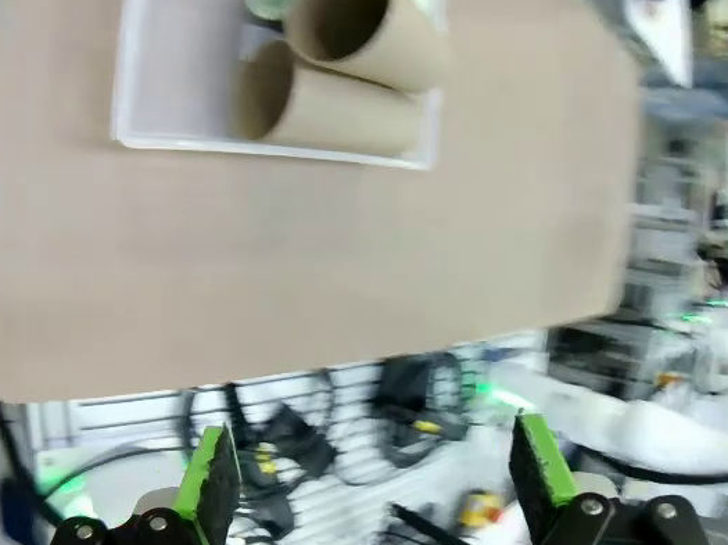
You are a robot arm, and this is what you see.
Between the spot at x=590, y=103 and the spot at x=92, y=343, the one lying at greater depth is the spot at x=590, y=103.
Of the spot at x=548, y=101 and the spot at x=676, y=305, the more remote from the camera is the spot at x=676, y=305.
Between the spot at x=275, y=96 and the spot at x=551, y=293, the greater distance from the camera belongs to the spot at x=551, y=293.
